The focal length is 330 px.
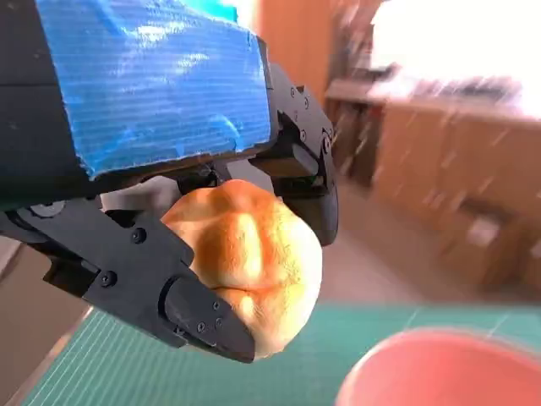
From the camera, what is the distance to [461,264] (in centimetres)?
169.6

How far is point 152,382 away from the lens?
1.061 ft

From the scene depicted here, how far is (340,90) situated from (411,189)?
3.402ft

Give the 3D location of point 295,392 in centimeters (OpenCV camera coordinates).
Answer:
(2.5, 18.3, 32.2)

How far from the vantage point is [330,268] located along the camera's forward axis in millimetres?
1805

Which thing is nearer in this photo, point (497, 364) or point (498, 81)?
point (497, 364)

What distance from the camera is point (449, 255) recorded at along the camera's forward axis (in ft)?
5.783

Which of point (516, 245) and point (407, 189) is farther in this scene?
point (407, 189)

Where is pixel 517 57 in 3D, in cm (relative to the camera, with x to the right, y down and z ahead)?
(115.3, -68.3, 152.6)

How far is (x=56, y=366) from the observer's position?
1.103 ft

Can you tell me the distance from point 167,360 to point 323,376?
16.4 cm

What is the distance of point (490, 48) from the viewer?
63.73 inches

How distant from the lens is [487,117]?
1.545 meters

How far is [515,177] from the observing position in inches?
57.82

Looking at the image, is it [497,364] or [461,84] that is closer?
[497,364]

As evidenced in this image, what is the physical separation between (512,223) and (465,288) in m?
0.385

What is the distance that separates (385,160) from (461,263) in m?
0.818
